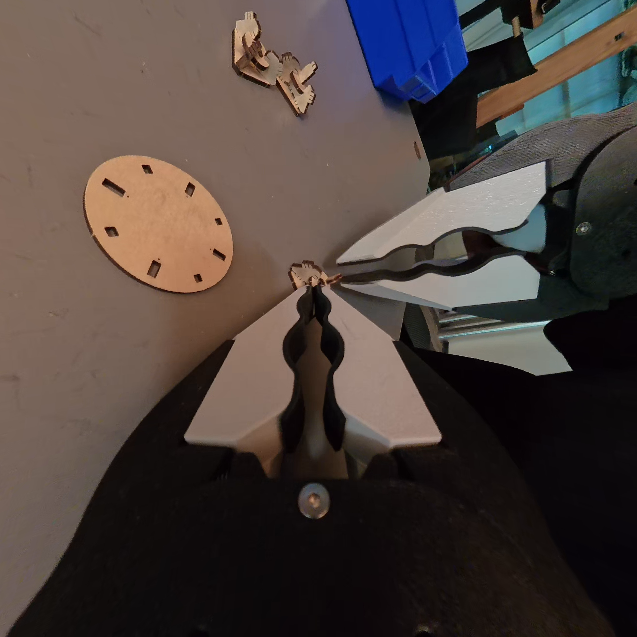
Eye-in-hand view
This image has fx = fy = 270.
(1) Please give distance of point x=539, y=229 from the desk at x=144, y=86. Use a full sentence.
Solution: In the real scene, point x=539, y=229 and the desk at x=144, y=86 are separated by 20 centimeters, point to point.
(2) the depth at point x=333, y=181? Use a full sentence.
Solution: The image puts point x=333, y=181 at a depth of 22 centimeters.
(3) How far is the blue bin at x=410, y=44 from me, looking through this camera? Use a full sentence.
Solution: The distance between the lens and the blue bin at x=410, y=44 is 31 centimeters.
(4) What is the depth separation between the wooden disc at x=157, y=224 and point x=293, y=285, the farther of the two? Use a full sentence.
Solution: Seen from the camera, point x=293, y=285 lies further off than the wooden disc at x=157, y=224 by about 6 centimeters.
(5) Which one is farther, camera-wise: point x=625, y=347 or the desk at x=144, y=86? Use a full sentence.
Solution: Of point x=625, y=347 and the desk at x=144, y=86, the camera is farther from point x=625, y=347.
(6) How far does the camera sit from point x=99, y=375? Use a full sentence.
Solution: The distance from the camera to point x=99, y=375 is 8 centimeters.
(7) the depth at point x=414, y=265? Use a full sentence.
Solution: Seen from the camera, point x=414, y=265 lies at a depth of 17 centimeters.
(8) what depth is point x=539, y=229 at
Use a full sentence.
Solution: The scene depth at point x=539, y=229 is 14 centimeters.
